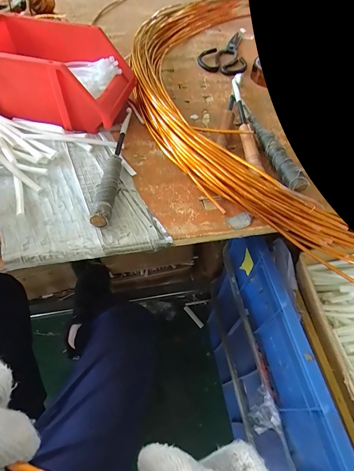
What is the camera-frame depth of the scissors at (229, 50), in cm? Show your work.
Edge pixels: (197, 61), (246, 61)
Real size across the view ≈ 12.1 cm
Apparent size = 246 - 197 = 49 px
Focal length ≈ 280 px
Distance from the camera = focal length * real size / apparent size = 280 * 12.1 / 49 = 69.1 cm
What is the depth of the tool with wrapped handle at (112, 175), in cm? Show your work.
Edge pixels: (127, 108), (97, 227)
Real size across the view ≈ 19.8 cm
Apparent size = sqrt((127 - 97)^2 + (227 - 108)^2) = 123 px
Distance from the camera = focal length * real size / apparent size = 280 * 19.8 / 123 = 45.1 cm
